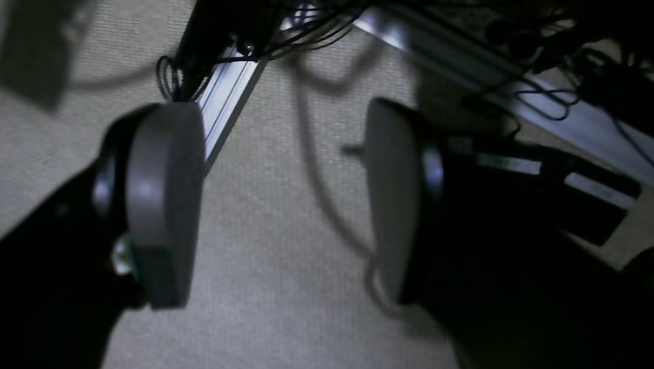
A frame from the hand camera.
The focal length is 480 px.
Prompt: Between the spot at pixel (606, 138) and the spot at pixel (266, 249), which is nearer the lens?
Response: The spot at pixel (606, 138) is nearer the lens.

Prompt: Distance of the spot at pixel (226, 75) from the lens?
Response: Around 76.6 cm.

Prompt: i need the depth for the spot at pixel (266, 110)
Response: About 80.5 cm from the camera.

Prompt: how about the spot at pixel (80, 98), is it farther than 40 cm from the camera
Write 1 for yes and 0 for no.
Response: 1

Prompt: How far is the spot at pixel (355, 255) from the spot at pixel (266, 110)?
Response: Roughly 29.0 cm.

